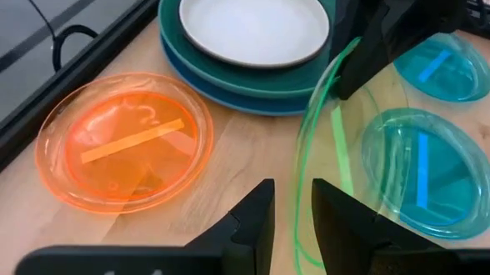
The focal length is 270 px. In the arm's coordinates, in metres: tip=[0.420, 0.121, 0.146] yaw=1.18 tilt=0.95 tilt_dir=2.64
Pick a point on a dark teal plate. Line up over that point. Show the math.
Dark teal plate: pixel (249, 75)
Spot straight below the gripper: (255, 264)
Offset right in the picture ~ -0.015 m
Offset up in the picture ~ 0.184 m
Picture right, in the arm's axes = (cos(yaw), sin(yaw)) = (cos(1.18), sin(1.18)) = (0.381, 0.925)
Picture up, in the arm's axes = (-sin(yaw), cos(yaw)) = (-0.925, 0.381)
Move = offset right * picture right + offset up * picture up = -0.015 * (0.381, 0.925) + 0.184 * (-0.925, 0.381) = (-0.176, 0.056) m
Target = tip + move = (0.420, 0.121) + (-0.176, 0.056) = (0.244, 0.177) m
Distance to move = sqrt((-0.176)**2 + 0.056**2) = 0.185 m
Lined up already (within 0.02 m)? 0.185 >= 0.02, so no
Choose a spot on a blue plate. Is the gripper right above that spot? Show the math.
Blue plate: pixel (242, 97)
Spot straight below the gripper: (255, 264)
Offset right in the picture ~ -0.022 m
Offset up in the picture ~ 0.161 m
Picture right, in the arm's axes = (cos(yaw), sin(yaw)) = (cos(1.18), sin(1.18)) = (0.381, 0.925)
Picture up, in the arm's axes = (-sin(yaw), cos(yaw)) = (-0.925, 0.381)
Move = offset right * picture right + offset up * picture up = -0.022 * (0.381, 0.925) + 0.161 * (-0.925, 0.381) = (-0.157, 0.041) m
Target = tip + move = (0.420, 0.121) + (-0.157, 0.041) = (0.263, 0.162) m
Distance to move = sqrt((-0.157)**2 + 0.041**2) = 0.162 m
Lined up (within 0.02 m)? 0.162 >= 0.02, so no
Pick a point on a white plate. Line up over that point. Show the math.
White plate: pixel (253, 26)
Spot straight below the gripper: (255, 264)
Offset right in the picture ~ -0.014 m
Offset up in the picture ~ 0.282 m
Picture right, in the arm's axes = (cos(yaw), sin(yaw)) = (cos(1.18), sin(1.18)) = (0.381, 0.925)
Picture up, in the arm's axes = (-sin(yaw), cos(yaw)) = (-0.925, 0.381)
Move = offset right * picture right + offset up * picture up = -0.014 * (0.381, 0.925) + 0.282 * (-0.925, 0.381) = (-0.266, 0.094) m
Target = tip + move = (0.420, 0.121) + (-0.266, 0.094) = (0.154, 0.215) m
Distance to move = sqrt((-0.266)**2 + 0.094**2) = 0.282 m
Lined up already (within 0.02 m)? 0.282 >= 0.02, so no
